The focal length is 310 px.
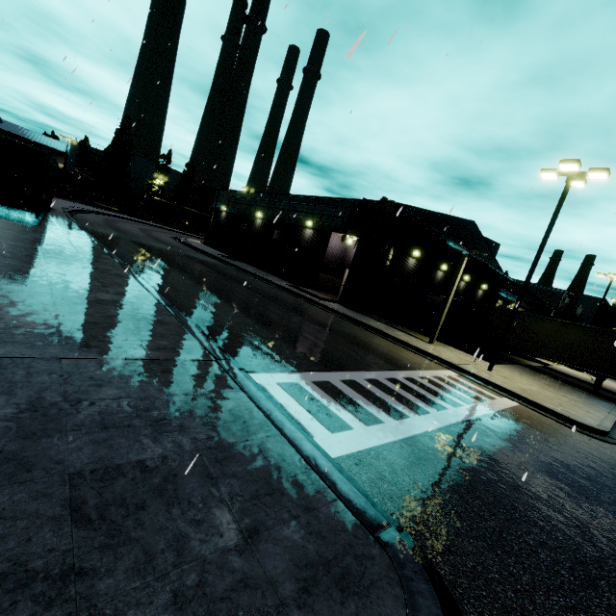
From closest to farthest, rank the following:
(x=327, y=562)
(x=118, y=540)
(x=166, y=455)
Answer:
(x=118, y=540) < (x=327, y=562) < (x=166, y=455)

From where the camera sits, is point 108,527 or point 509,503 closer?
point 108,527

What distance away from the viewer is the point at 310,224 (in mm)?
26969

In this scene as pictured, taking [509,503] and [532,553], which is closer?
[532,553]

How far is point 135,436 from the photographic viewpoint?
11.8ft

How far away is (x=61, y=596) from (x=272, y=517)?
1681mm

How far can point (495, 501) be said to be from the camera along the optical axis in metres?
5.03

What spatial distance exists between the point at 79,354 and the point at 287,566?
4.42m

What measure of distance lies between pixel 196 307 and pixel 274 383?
18.0ft

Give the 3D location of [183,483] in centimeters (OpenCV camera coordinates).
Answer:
(-128, 180, 316)

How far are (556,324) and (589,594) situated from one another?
21.0 metres

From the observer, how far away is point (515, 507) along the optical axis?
504 cm

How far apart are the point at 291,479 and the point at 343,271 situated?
23.4 m

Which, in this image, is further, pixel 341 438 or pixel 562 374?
pixel 562 374

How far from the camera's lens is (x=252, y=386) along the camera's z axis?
224 inches

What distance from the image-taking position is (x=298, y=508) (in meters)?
3.31

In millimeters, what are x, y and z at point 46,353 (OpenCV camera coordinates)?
(-3970, 695, 4680)

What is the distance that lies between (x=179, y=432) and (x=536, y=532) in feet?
17.6

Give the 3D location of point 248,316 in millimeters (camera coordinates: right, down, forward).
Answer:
(-2318, 320, 12062)

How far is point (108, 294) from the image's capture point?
8.43 meters

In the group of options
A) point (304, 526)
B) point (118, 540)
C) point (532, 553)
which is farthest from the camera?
point (532, 553)

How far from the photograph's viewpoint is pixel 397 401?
317 inches

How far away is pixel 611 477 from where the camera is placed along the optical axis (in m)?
7.53
